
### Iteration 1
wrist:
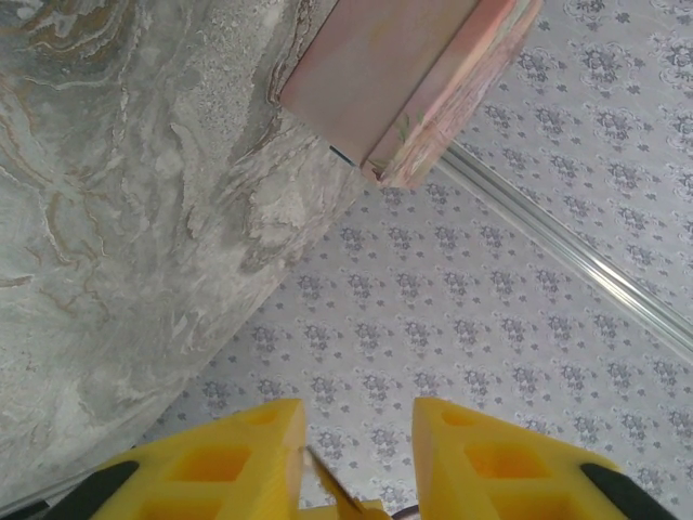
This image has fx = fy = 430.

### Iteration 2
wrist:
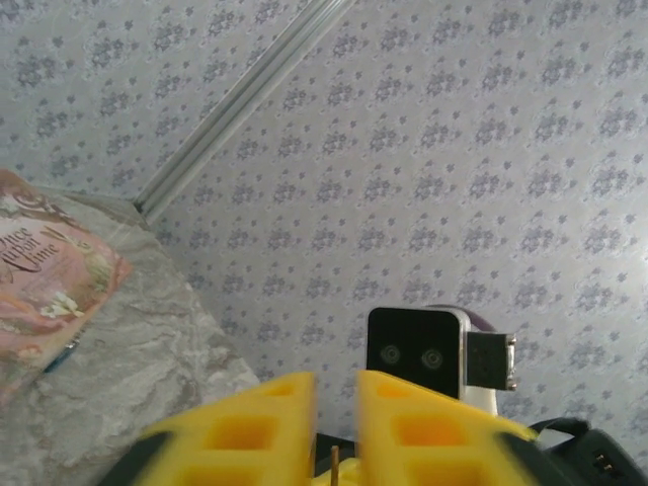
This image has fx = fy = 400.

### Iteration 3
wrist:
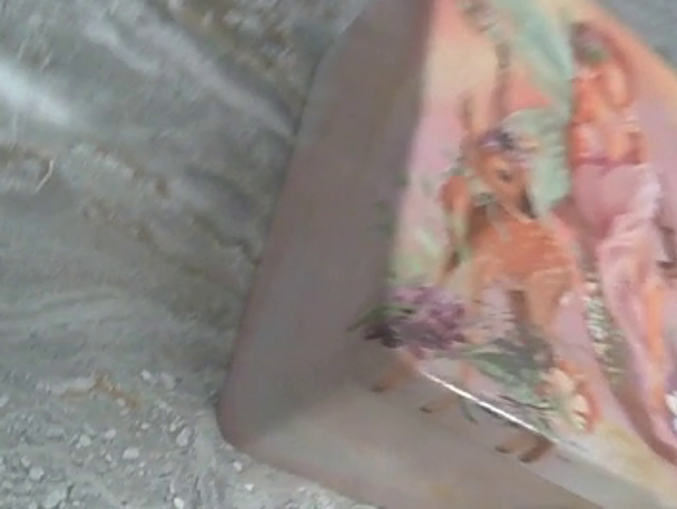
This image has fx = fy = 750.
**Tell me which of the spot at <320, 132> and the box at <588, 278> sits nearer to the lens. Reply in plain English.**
The box at <588, 278>, it seems.

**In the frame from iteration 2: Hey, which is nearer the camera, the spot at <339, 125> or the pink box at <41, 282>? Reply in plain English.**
The nearer one is the pink box at <41, 282>.

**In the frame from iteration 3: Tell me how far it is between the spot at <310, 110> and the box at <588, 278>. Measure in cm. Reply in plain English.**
Close to 12.8 centimeters.

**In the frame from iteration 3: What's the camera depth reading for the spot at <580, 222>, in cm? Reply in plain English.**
It's 21.1 centimeters away.

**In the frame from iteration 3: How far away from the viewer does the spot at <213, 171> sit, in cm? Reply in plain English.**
I'd say 25.6 centimeters.

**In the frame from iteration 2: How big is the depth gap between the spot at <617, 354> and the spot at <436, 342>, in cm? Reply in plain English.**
Just about 41.8 centimeters.

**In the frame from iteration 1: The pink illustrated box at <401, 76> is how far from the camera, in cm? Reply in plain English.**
The pink illustrated box at <401, 76> sits about 24.8 centimeters away.

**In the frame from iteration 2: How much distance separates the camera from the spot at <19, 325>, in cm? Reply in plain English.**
It's roughly 32.5 centimeters from the lens.

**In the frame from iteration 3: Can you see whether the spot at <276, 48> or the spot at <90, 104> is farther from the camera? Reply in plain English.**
The spot at <276, 48>.

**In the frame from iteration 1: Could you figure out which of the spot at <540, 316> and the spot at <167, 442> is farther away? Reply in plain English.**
The spot at <540, 316> is further.

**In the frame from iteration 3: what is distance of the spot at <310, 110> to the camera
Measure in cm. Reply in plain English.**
Roughly 28.5 centimeters.

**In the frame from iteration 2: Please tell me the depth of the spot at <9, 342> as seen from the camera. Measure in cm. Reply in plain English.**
That's 30.8 centimeters.

